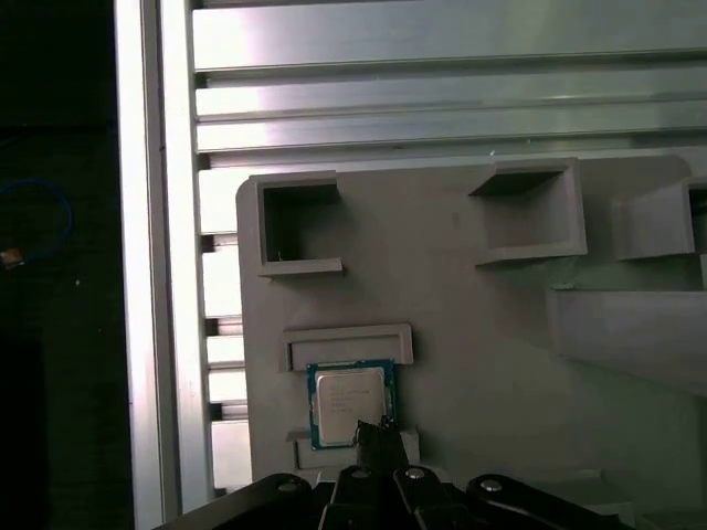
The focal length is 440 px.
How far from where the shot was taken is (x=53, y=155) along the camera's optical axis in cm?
104.9

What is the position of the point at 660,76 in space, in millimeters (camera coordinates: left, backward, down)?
(-154, -217, -97)

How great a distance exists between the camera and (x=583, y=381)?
0.203m

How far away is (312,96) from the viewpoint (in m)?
0.212

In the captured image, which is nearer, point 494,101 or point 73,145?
point 494,101

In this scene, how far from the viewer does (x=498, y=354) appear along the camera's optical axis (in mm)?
202

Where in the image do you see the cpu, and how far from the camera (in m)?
(350, 403), 0.186 m

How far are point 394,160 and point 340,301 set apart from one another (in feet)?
0.243

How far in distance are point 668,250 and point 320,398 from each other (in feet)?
0.510

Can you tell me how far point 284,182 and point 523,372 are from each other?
0.451 feet

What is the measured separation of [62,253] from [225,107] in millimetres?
1049

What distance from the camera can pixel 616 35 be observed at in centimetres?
21.6

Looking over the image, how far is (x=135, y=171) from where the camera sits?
0.684ft

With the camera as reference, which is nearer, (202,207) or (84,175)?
(202,207)

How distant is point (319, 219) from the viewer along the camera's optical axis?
20.3cm

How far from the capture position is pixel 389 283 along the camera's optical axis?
0.202 m

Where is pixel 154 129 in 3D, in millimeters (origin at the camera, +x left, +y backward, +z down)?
(97, -211, -68)

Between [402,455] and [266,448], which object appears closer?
[402,455]
